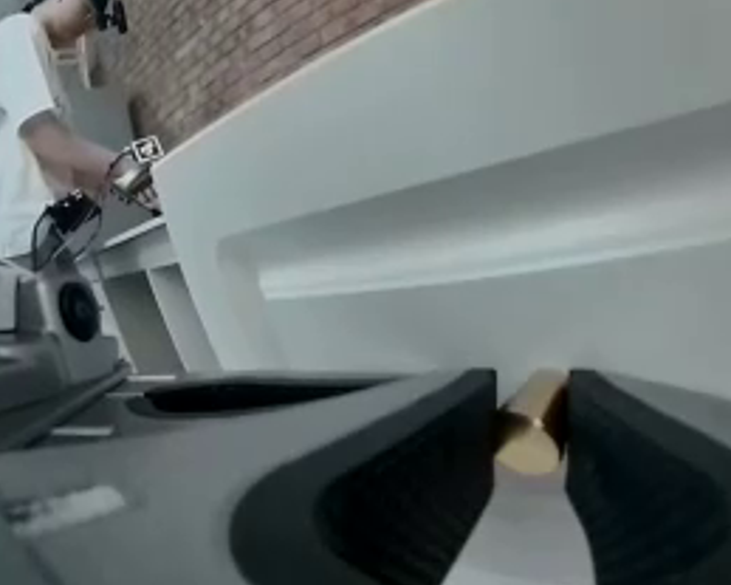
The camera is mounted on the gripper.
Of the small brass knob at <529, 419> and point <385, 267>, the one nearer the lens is the small brass knob at <529, 419>.
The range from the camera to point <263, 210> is 15.5 centimetres.
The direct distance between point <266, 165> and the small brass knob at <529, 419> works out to 11.1 centimetres.
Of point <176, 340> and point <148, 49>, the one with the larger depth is point <148, 49>.
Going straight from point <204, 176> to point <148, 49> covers 225.2 centimetres.
